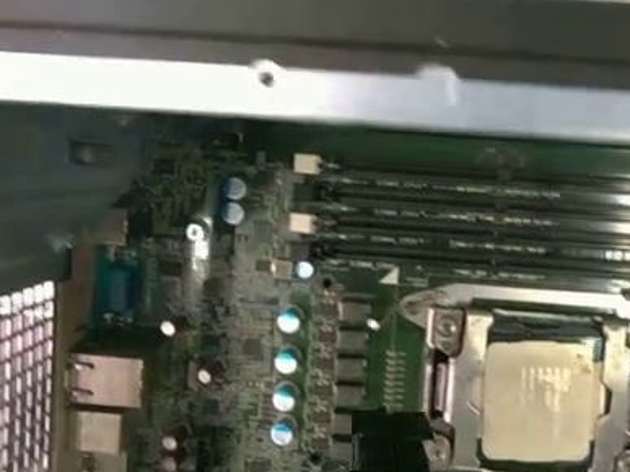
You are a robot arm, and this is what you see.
Euclidean distance the spot at pixel [477, 5] to the cpu seen at [539, 404]	18.5 cm
the cpu seen at [539, 404] depth from viewpoint	23.3 cm
farther one between the spot at pixel [458, 174] and the spot at pixel [614, 83]	the spot at pixel [458, 174]
